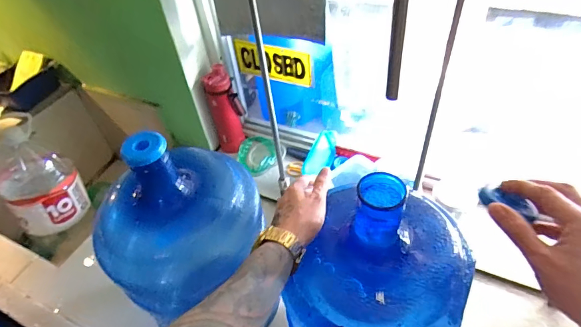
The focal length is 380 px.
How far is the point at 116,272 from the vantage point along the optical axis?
0.539 metres

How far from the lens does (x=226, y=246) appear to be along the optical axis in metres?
0.550

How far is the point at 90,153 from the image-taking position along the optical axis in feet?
4.648

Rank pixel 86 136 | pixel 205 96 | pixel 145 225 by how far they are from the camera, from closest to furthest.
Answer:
pixel 145 225
pixel 205 96
pixel 86 136

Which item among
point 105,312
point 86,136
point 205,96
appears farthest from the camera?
point 86,136

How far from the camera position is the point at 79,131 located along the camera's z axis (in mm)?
1357

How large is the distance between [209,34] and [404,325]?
860 millimetres

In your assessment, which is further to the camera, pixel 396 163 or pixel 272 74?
pixel 272 74

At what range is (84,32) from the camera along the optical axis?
3.914 ft

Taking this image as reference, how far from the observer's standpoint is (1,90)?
1.186 meters

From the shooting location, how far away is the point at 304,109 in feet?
3.836

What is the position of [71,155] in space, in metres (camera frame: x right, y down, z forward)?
(-0.773, -0.029, 1.348)

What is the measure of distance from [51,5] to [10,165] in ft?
1.597

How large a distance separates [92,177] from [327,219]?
1231mm

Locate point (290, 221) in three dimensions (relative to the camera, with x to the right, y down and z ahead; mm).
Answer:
(0, 71, 464)

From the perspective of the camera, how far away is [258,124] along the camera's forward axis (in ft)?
4.063

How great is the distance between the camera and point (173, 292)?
51.8 centimetres

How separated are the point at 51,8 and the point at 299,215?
1119 millimetres

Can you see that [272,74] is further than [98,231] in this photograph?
Yes

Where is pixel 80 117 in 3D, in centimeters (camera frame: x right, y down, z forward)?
(-74.3, -16.1, 135.3)

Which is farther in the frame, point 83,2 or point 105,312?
point 83,2

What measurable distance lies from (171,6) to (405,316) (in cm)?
82.1

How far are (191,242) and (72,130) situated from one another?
3.391 feet
